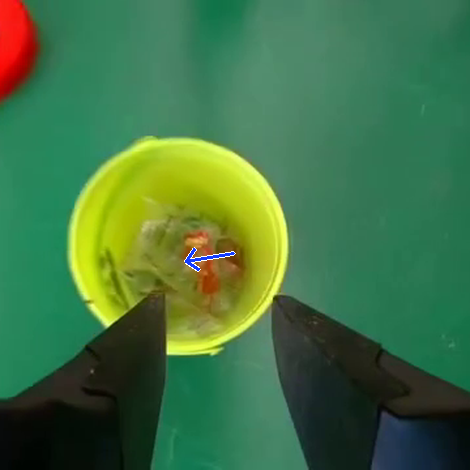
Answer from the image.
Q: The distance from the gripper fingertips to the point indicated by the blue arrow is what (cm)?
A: about 24.0 centimetres
